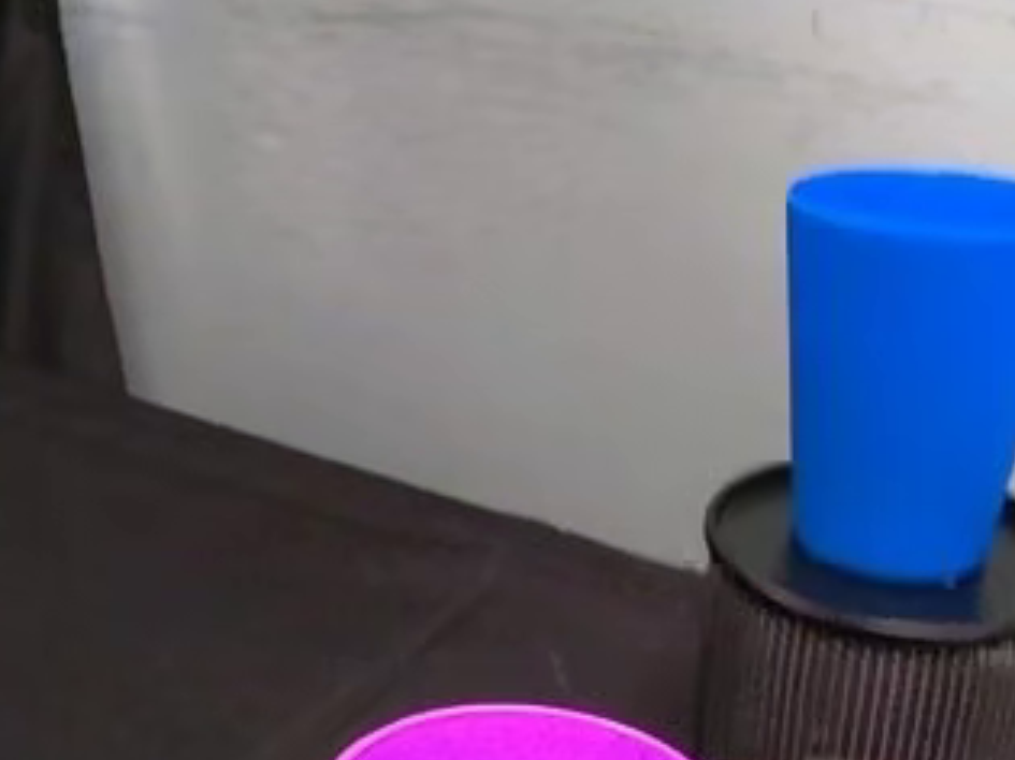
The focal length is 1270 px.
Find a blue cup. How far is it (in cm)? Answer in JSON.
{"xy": [929, 278], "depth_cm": 24.3}
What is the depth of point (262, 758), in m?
0.372
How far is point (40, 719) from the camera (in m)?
0.388
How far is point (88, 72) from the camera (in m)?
1.004
